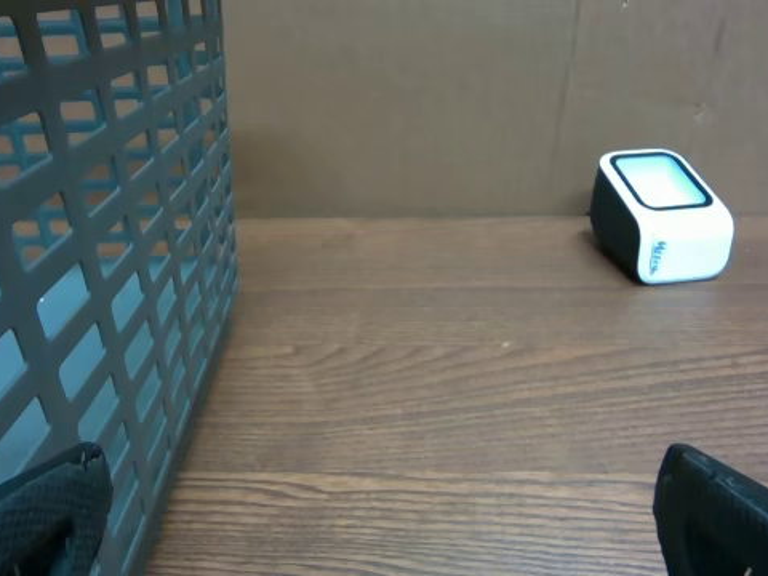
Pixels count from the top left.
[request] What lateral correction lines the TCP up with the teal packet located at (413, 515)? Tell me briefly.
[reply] I can't answer that: there isn't a teal packet in the photo.
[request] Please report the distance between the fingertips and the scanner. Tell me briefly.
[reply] 447 millimetres.
